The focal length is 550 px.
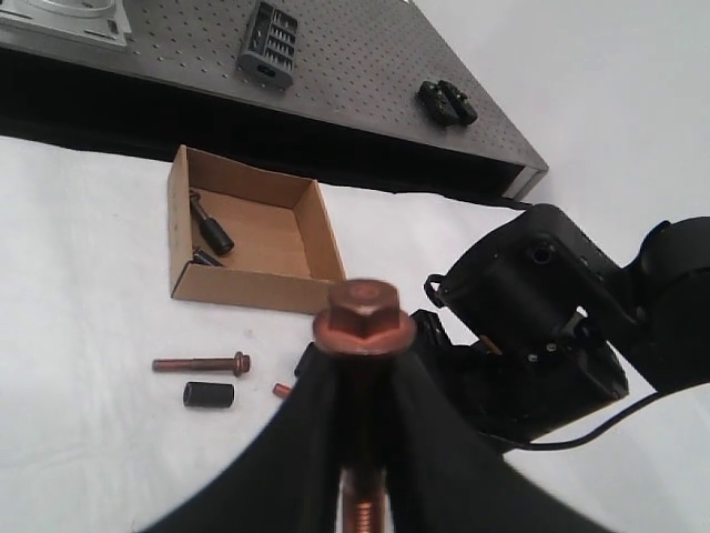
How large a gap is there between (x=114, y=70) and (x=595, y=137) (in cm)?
75.4

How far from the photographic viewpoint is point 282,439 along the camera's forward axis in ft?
0.27

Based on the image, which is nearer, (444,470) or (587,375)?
(444,470)

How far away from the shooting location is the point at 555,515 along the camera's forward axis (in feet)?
0.20

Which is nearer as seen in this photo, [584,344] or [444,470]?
[444,470]

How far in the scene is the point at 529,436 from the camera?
0.30m

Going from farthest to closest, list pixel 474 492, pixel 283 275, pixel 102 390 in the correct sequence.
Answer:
pixel 283 275 → pixel 102 390 → pixel 474 492

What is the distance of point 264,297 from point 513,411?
0.26 meters

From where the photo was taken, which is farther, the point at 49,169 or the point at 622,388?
the point at 49,169

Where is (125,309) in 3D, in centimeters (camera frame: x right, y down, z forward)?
(-18.0, 5.2, 43.2)

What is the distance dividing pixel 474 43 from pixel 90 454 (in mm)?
1083

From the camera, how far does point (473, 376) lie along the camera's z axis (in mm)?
313

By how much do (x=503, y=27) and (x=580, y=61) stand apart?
0.21m

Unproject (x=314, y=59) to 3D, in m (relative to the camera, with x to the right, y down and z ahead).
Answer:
(-0.061, -0.268, 0.802)

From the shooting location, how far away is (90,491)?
334 millimetres

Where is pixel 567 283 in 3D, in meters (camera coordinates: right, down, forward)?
(0.109, 0.021, 0.285)

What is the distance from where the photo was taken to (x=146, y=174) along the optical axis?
21.51 inches

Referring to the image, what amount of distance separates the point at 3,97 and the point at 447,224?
548 millimetres

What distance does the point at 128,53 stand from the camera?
570 mm

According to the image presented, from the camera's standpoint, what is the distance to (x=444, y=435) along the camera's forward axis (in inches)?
3.22

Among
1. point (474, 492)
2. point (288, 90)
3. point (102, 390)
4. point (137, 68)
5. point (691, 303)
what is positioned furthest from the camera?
point (288, 90)

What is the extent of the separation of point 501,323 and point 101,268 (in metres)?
0.32

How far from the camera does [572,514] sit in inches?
2.48
